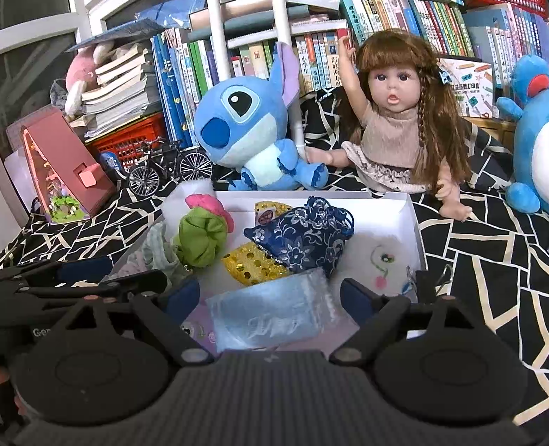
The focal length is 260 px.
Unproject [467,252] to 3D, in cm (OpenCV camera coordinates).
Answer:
(20.5, 3.3, 22.4)

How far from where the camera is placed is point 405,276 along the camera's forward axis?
0.179 m

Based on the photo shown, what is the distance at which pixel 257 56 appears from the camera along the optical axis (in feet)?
1.260

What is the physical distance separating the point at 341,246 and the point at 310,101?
27.7cm

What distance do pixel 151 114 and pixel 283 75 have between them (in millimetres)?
269

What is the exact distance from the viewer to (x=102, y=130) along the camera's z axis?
1.448ft

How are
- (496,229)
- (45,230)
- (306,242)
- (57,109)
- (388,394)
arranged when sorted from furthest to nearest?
1. (45,230)
2. (57,109)
3. (496,229)
4. (306,242)
5. (388,394)

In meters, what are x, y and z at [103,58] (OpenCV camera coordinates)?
(-0.376, -0.359, 0.402)

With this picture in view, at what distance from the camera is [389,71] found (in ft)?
0.815

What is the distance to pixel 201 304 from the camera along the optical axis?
197 millimetres

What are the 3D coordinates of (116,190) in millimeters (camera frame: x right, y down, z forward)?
(-362, -72, 524)

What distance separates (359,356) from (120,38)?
1.982 feet

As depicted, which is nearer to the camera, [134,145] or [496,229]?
[496,229]

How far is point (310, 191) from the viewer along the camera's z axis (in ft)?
1.014

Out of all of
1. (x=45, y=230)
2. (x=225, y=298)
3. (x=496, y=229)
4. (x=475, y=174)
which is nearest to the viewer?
(x=225, y=298)

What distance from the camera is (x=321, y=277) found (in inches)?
5.87

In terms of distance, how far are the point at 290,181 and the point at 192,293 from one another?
26.0 cm

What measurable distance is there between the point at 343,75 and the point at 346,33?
10.1 centimetres

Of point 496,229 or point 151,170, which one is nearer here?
point 496,229

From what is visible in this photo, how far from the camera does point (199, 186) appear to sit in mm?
323

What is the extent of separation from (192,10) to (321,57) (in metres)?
0.370

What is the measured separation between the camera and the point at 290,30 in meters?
0.323
